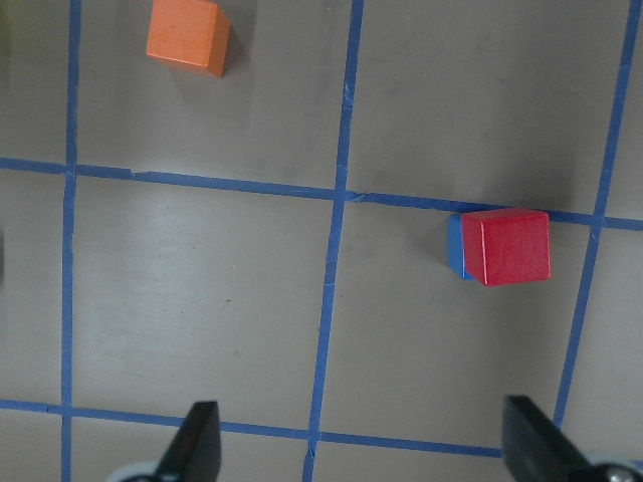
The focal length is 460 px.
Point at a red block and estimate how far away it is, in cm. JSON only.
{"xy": [505, 243], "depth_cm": 33.2}
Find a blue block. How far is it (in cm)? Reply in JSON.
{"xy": [454, 238], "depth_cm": 40.4}
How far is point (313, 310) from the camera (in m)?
0.442
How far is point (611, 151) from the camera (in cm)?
41.6
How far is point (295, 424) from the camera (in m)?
0.460
